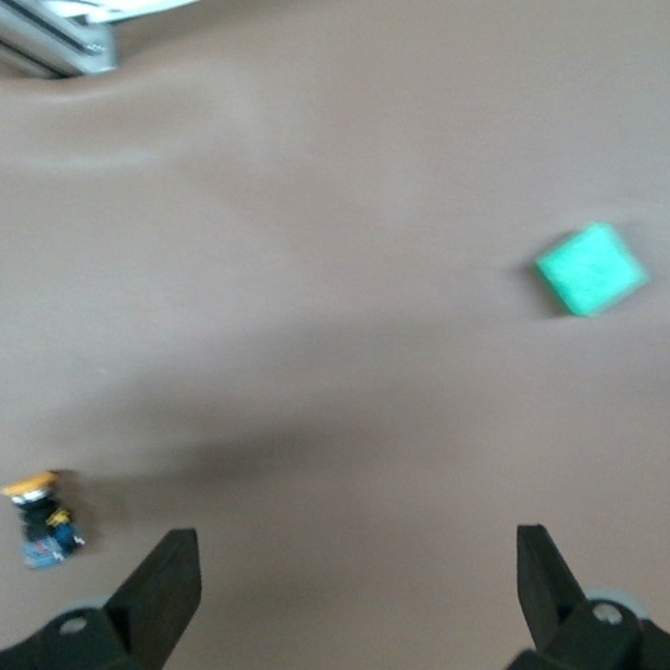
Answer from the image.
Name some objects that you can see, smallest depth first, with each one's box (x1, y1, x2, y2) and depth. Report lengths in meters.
teal cube: [535, 222, 649, 317], 0.367 m
small toy figure: [0, 470, 84, 568], 0.465 m

